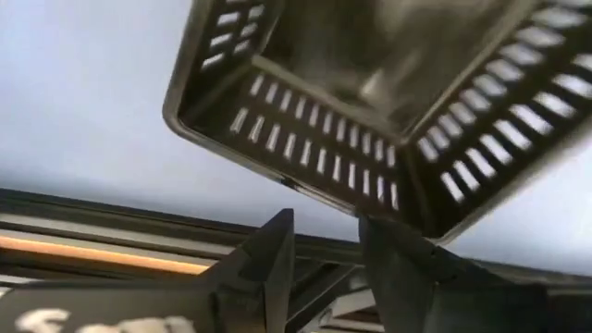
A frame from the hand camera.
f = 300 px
From the look of it, pixel (x=451, y=302) is 5.4 cm from the camera.
Pixel (x=428, y=74) has a depth from the camera of 14.8 cm.
The difference in camera distance, pixel (x=527, y=231) minus pixel (x=103, y=97), is 3.9 cm.
Pixel (x=492, y=15) appears at a camera distance of 13.3 cm.
From the lens, pixel (x=385, y=136) is about 16.7 cm away.
Seen from the camera, pixel (x=311, y=82) lies at a depth of 15.2 cm.
The distance separating pixel (x=527, y=231) and pixel (x=451, y=302) is roughly 19.3 cm.
Measured in 3D, the distance from pixel (x=428, y=74) to pixel (x=492, y=15) is 3.5 cm.
